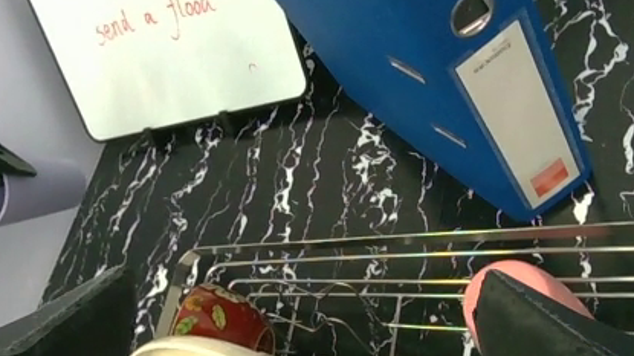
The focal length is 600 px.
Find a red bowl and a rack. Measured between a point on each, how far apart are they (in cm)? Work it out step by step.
Red bowl: pixel (214, 310), depth: about 49.2 cm
Rack: pixel (364, 310), depth: about 55.9 cm
Gap across the image: about 13.0 cm
Depth gap = 55.9 - 49.2 = 6.7 cm
Straight-line distance = sqrt(gap across the image^2 + depth gap^2) = sqrt(13.0^2 + 6.7^2) = 14.6 cm
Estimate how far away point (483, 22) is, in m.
0.35
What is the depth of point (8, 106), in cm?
86.0
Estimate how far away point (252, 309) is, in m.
0.52
